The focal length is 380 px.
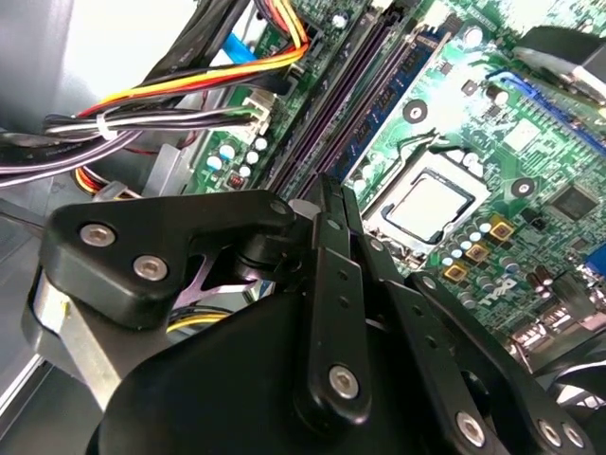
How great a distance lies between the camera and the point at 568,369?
19.8cm

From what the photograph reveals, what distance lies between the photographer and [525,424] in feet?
0.262

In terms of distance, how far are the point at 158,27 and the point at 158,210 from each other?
0.449ft

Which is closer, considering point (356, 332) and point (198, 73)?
point (356, 332)

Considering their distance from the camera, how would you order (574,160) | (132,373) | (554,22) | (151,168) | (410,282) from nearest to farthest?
(132,373) < (410,282) < (554,22) < (574,160) < (151,168)

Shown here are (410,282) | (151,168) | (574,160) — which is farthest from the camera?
(151,168)

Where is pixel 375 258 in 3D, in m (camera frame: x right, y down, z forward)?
(0.024, 0.011, 0.123)

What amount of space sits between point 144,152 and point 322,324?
0.181 meters

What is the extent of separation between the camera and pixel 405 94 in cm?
17.7

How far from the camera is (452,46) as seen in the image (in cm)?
16.6

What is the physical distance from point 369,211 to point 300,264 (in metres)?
0.109

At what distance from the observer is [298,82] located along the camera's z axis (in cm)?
17.7

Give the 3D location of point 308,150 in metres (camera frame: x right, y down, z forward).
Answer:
(0.003, -0.038, 0.192)

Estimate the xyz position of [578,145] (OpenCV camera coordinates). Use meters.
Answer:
(0.139, -0.040, 0.186)

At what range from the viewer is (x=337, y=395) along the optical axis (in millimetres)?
62

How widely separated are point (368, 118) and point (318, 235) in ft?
0.309

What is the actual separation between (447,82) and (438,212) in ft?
0.225

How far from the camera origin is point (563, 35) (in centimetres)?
11.7

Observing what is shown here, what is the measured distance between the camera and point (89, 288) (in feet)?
0.235

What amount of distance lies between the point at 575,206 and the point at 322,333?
0.644 feet

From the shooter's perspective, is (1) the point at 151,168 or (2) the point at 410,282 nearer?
(2) the point at 410,282

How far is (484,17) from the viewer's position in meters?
0.158

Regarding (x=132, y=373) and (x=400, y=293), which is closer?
(x=132, y=373)
